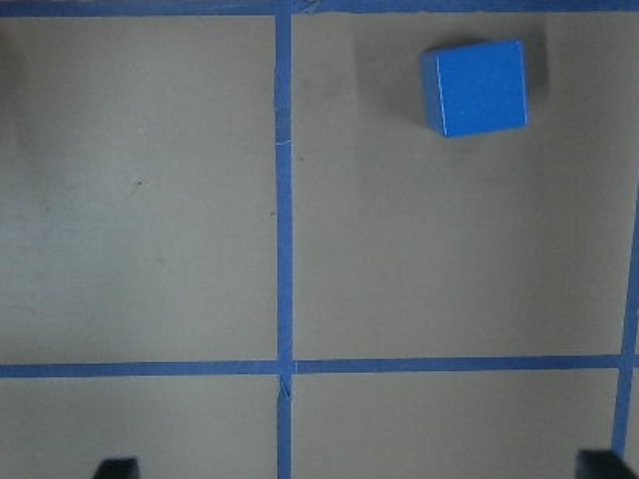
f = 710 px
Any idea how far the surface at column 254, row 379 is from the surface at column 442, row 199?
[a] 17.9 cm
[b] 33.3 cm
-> a
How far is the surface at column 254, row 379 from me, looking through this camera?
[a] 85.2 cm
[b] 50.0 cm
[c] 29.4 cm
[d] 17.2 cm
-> b
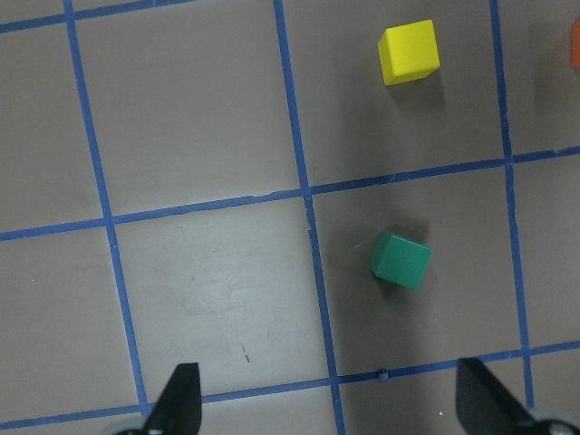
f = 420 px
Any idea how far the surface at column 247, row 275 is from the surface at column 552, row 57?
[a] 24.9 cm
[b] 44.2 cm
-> b
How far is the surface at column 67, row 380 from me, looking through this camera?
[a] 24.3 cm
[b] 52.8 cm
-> b
